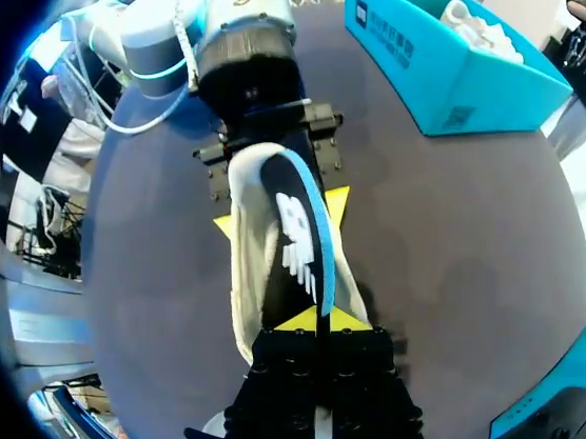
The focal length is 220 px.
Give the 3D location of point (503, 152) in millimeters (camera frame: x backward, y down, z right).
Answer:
(-205, -106, 304)

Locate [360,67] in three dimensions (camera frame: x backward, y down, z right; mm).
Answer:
(-289, -251, 101)

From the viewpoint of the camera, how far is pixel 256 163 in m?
0.12

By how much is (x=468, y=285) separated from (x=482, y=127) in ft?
0.73

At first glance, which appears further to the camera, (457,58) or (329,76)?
(329,76)

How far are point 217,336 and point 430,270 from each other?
0.776ft

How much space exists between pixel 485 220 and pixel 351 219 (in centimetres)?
16.7

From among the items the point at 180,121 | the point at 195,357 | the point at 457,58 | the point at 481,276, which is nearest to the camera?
the point at 457,58

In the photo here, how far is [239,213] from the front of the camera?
0.443ft

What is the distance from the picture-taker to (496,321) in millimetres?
151

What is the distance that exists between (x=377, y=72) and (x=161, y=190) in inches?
14.78

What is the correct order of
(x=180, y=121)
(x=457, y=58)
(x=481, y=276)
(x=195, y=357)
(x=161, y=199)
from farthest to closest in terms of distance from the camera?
(x=180, y=121), (x=161, y=199), (x=195, y=357), (x=481, y=276), (x=457, y=58)

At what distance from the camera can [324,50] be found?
12.57 inches

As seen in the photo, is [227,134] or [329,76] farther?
[329,76]

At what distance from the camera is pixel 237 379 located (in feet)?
0.62

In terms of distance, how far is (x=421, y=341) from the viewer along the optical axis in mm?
169

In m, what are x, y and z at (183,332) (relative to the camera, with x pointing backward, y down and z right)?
(-0.216, 0.130, -0.134)

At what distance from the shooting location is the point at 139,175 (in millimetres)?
304

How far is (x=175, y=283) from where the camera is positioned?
0.23 metres

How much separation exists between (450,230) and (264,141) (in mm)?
208

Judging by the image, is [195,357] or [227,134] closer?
[227,134]

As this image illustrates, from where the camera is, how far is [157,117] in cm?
34.5

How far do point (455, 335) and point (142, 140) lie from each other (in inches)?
21.99
